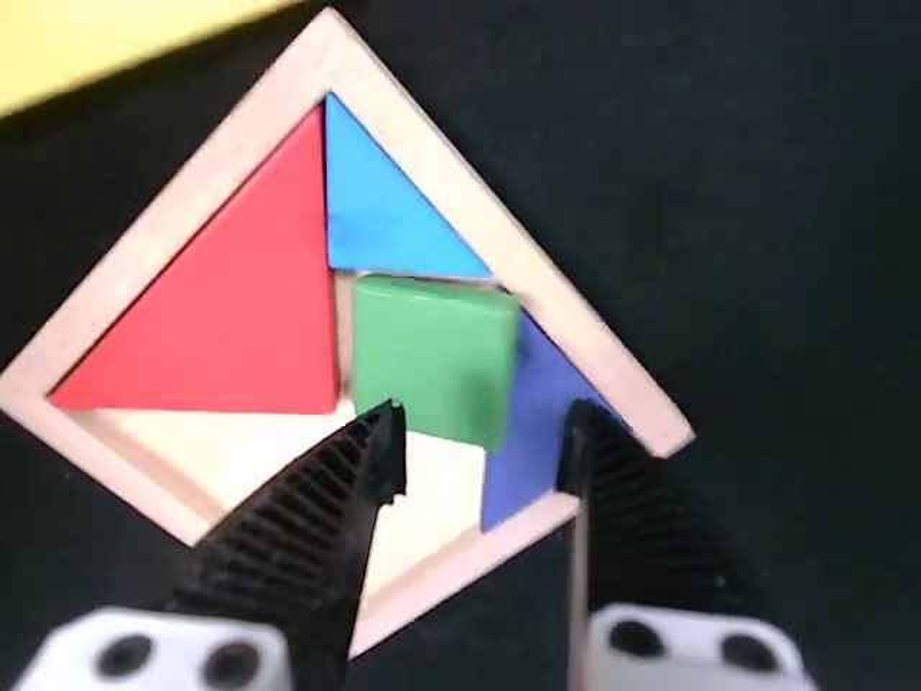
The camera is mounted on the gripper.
[request] Would a robot that believes the light blue triangle at (384, 226) is further left than the red triangle at (228, 334) in this view be mistaken?
[reply] Yes.
[request] Would the red triangle at (228, 334) survive a crop that discards the right half of the image?
[reply] Yes.
